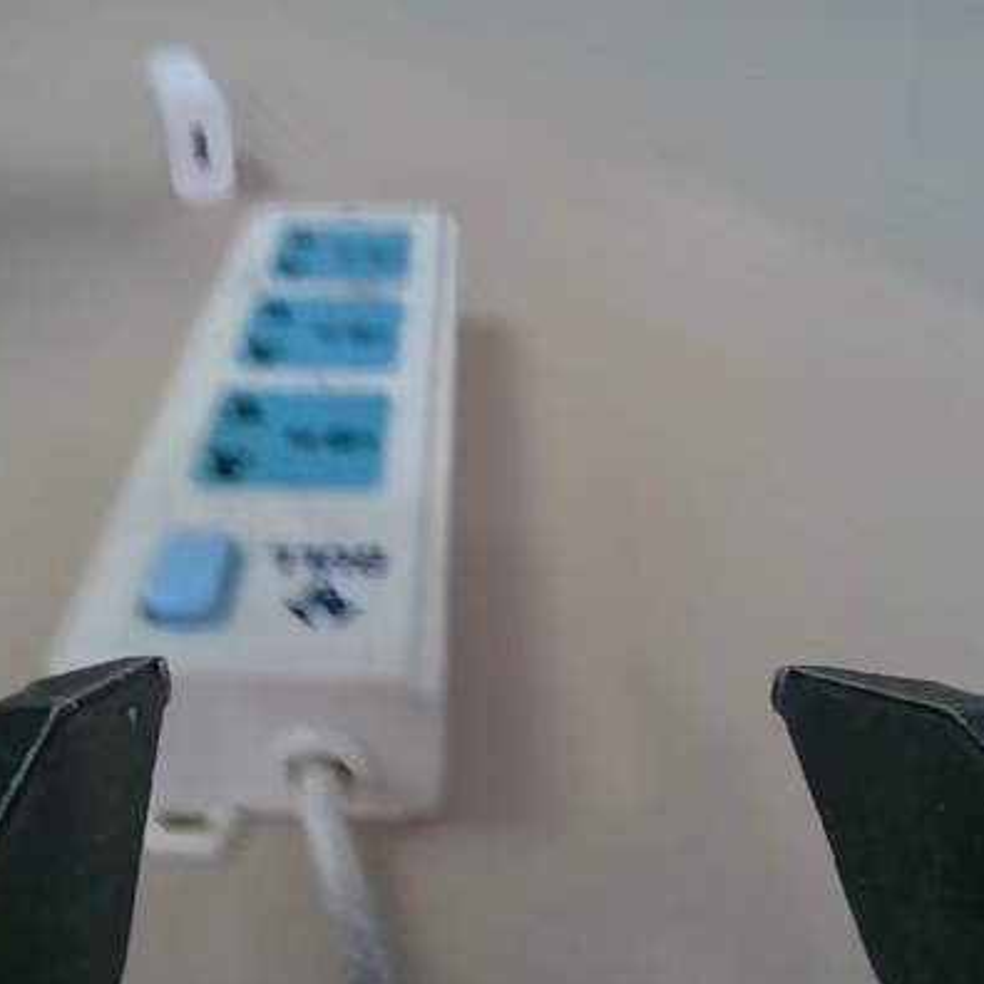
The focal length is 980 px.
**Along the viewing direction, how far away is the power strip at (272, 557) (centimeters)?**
The depth is 16.4cm.

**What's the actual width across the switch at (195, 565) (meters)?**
Just about 0.014m.

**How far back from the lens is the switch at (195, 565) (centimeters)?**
Around 15.9cm.

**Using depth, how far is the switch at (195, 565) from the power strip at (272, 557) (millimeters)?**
Best guess: 13mm.

